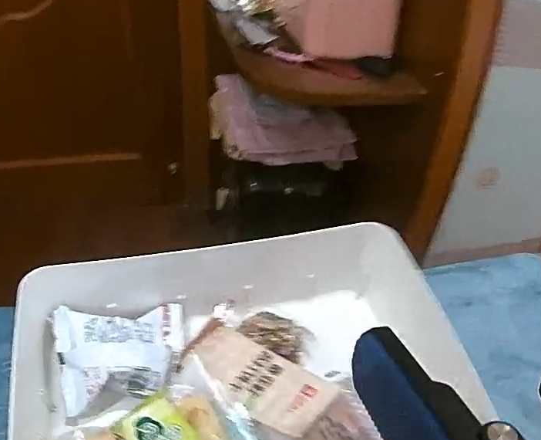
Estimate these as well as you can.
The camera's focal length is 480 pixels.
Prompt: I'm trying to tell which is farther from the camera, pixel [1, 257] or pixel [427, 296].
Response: pixel [1, 257]

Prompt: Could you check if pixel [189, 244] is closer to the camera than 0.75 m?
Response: no

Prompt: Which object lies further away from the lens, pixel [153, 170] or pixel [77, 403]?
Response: pixel [153, 170]

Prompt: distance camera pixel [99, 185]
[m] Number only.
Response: 1.43

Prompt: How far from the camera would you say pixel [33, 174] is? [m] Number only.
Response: 1.35

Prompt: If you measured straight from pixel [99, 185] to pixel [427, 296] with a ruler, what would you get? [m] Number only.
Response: 1.27

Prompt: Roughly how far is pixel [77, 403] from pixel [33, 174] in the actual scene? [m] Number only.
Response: 1.23

